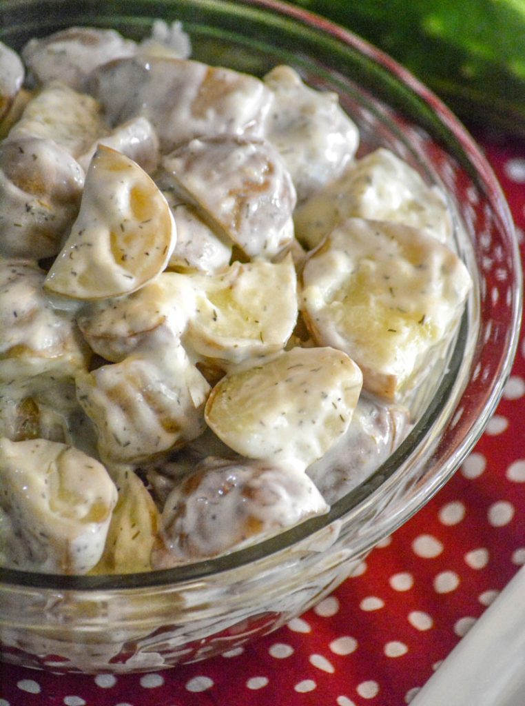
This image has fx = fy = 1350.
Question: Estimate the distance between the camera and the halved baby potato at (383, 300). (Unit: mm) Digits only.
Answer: 305

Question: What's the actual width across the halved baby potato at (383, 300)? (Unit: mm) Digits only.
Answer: 37

